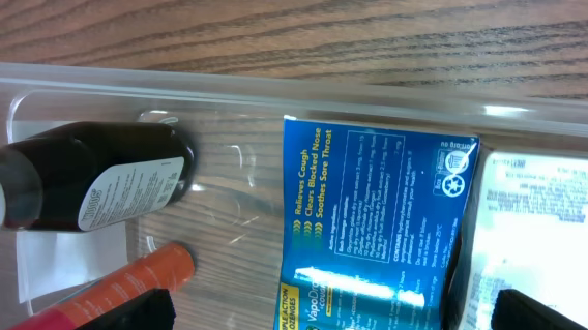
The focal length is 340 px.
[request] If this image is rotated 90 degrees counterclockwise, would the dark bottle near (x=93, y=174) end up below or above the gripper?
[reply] below
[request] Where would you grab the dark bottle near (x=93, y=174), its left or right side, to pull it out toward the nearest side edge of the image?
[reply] left
